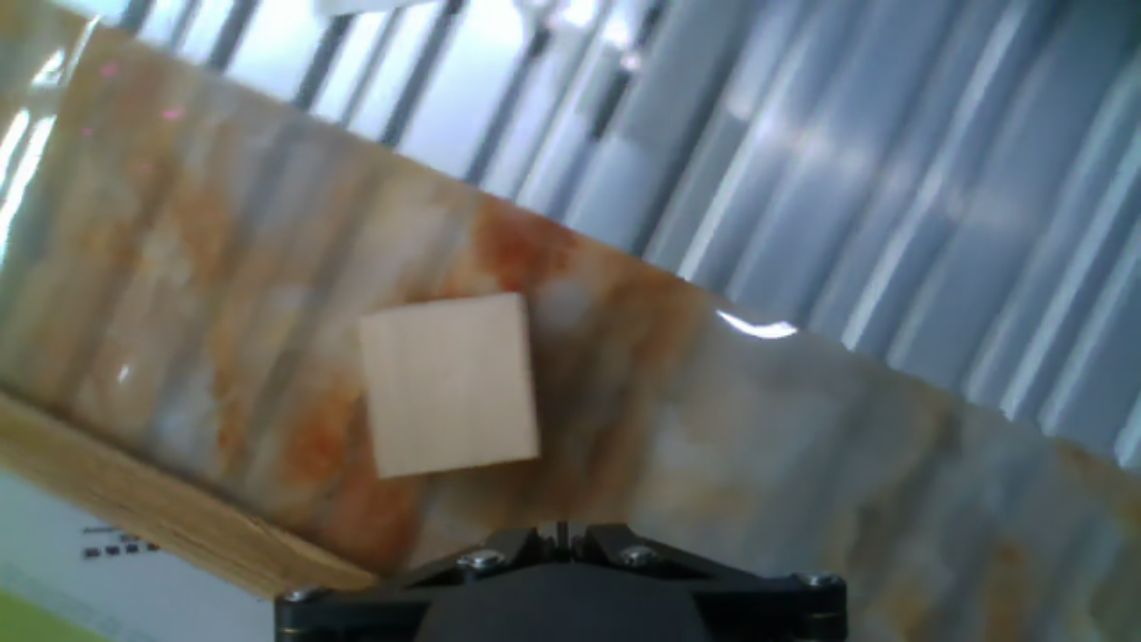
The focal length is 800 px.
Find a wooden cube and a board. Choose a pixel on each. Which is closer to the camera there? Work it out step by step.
Wooden cube: pixel (451, 386), depth ≈ 29.3 cm
Board: pixel (161, 509), depth ≈ 34.2 cm
Comparison: 29.3 < 34.2
Closer: wooden cube
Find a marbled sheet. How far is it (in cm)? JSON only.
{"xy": [767, 444], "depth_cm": 35.9}
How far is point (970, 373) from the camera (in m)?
0.36
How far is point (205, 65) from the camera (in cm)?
34.5
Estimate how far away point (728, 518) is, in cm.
35.9
